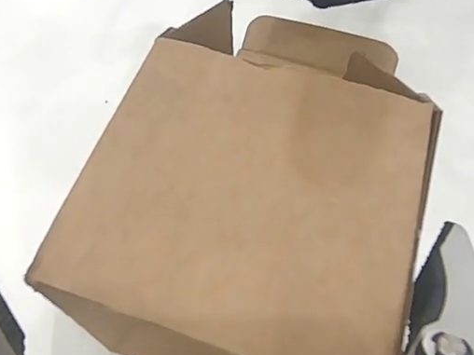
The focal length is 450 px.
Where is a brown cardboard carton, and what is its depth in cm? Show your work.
Position in the image: (243, 227)
Opposite edges: (98, 141), (414, 260)
Span in the image = √((414 - 98)² + (260 - 141)²) = 338 px
Actual span ≈ 8.0 cm
Distance = focal length · actual span / span in the image = 450 · 8.0 / 338 = 10.7 cm
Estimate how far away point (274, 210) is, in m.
0.101
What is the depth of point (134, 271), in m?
0.095
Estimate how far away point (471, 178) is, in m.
0.199
